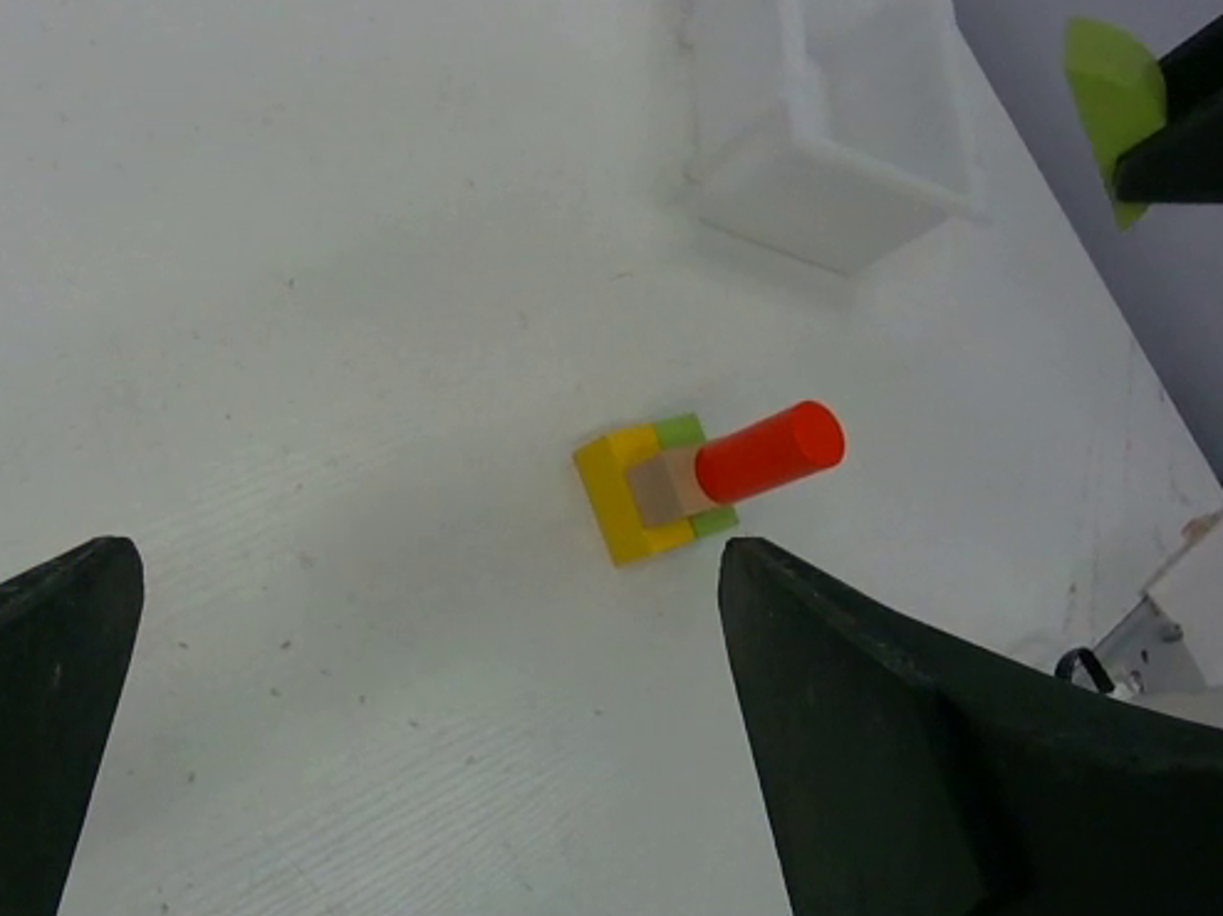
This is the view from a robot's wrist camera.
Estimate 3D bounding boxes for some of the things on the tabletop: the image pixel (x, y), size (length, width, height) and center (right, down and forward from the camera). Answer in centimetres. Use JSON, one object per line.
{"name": "yellow block", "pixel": [602, 464], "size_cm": [4.9, 2.5, 2.4], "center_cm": [0.7, 1.6, 38.9]}

